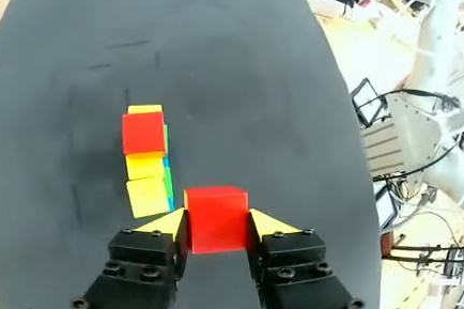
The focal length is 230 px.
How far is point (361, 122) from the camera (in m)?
0.958
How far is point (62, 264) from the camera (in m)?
0.195
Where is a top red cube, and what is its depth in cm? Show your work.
Pixel: (143, 127)
Endpoints: (142, 113), (144, 152)
Size in pixels = sqrt((144 - 142)**2 + (152 - 113)**2) = 39 px
Real size ~ 2.8 cm
Distance from the camera = focal length * real size / size in pixels = 230 * 2.8 / 39 = 16.5 cm
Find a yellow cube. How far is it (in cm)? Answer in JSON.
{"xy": [145, 191], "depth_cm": 17.1}
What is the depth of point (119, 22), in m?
0.314
